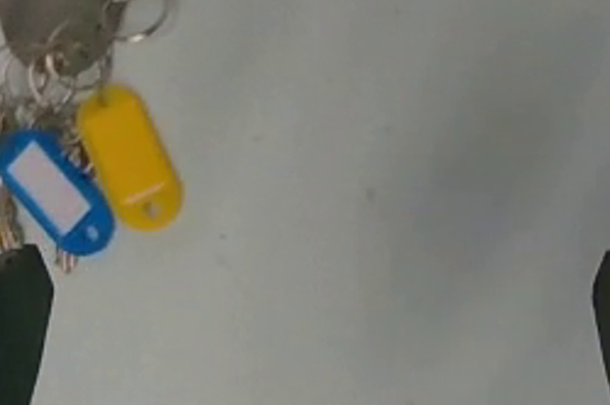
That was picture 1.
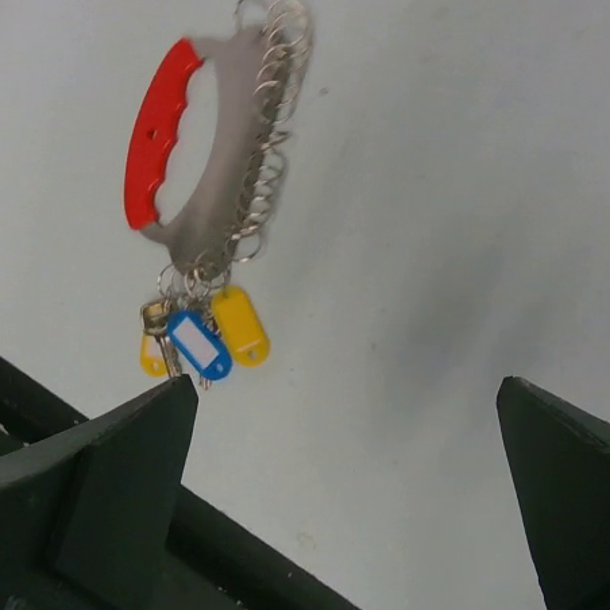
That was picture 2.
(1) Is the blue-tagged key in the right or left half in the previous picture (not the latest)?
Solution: left
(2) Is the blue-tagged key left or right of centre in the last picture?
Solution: left
